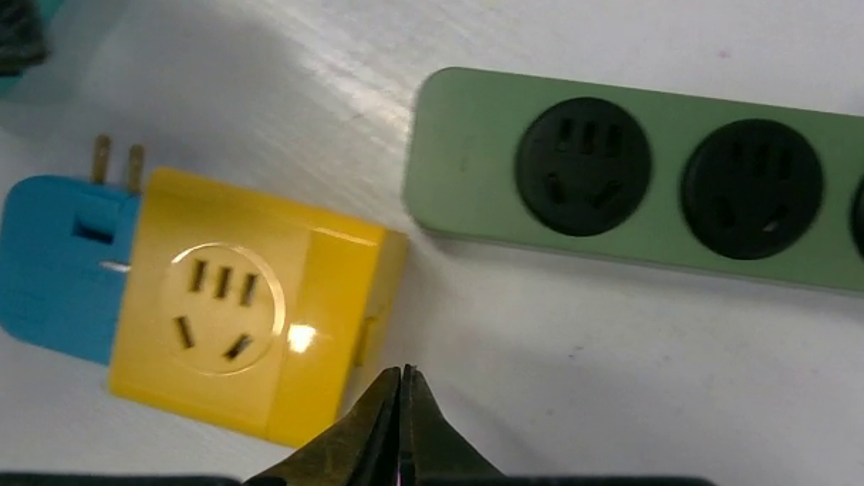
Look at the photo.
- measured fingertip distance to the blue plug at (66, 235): 12 centimeters
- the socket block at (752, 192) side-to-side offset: right 9 centimeters
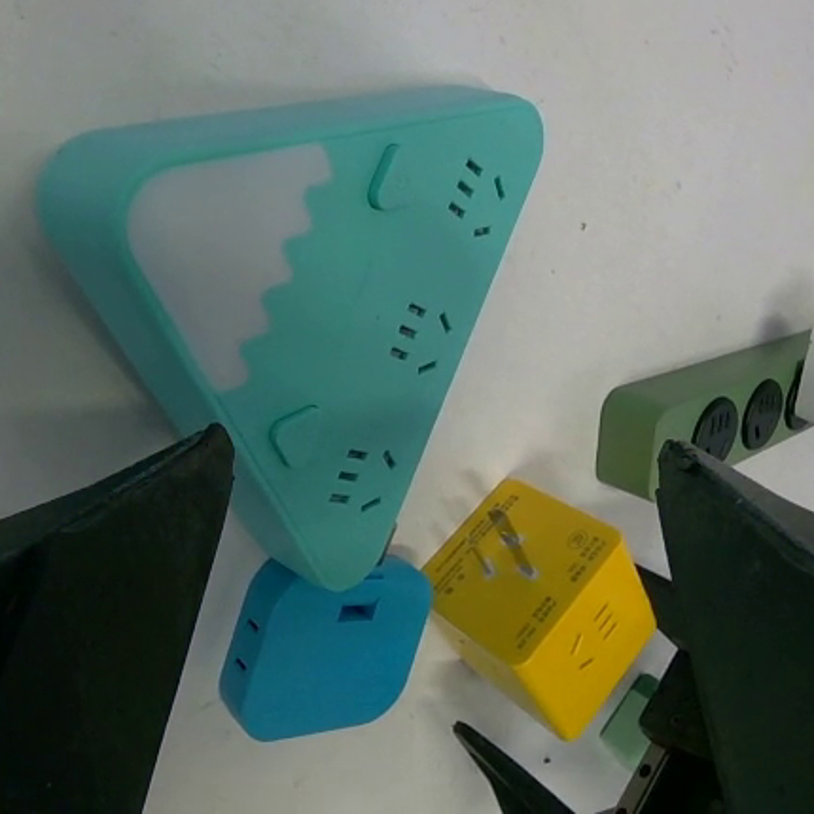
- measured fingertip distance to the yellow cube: 12 centimeters
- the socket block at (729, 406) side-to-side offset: right 12 centimeters
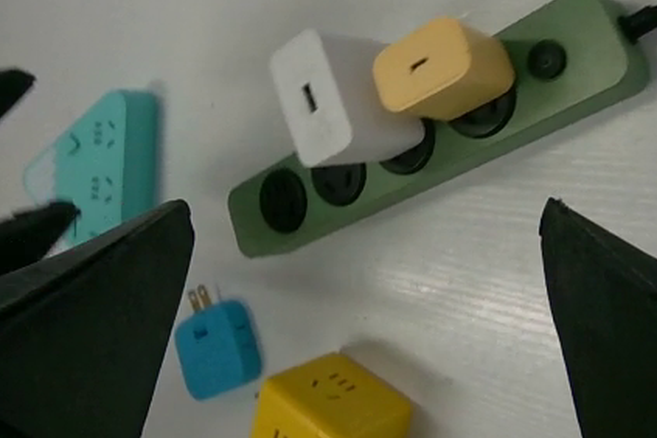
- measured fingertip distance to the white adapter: 10 centimeters
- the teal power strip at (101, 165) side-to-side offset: left 21 centimeters
